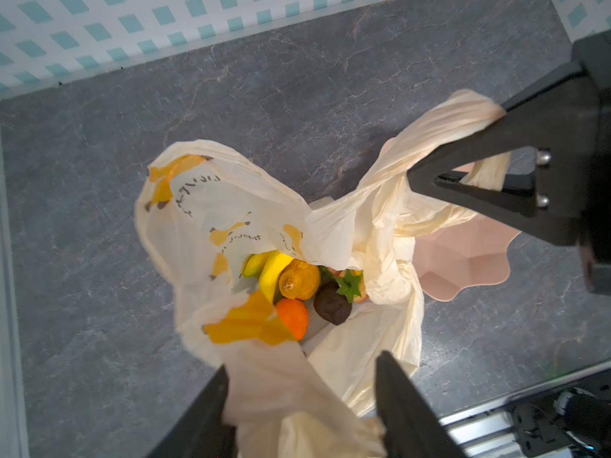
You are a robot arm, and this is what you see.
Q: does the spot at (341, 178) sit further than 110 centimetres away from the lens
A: no
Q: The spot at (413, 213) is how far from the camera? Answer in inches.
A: Somewhere near 7 inches.
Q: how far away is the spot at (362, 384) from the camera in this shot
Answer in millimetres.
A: 265 millimetres.
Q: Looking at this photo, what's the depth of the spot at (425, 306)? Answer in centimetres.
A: The depth is 43 centimetres.
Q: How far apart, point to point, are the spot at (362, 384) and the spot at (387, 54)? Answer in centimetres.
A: Around 53 centimetres, point to point.
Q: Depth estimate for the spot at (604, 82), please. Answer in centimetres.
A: Close to 9 centimetres.
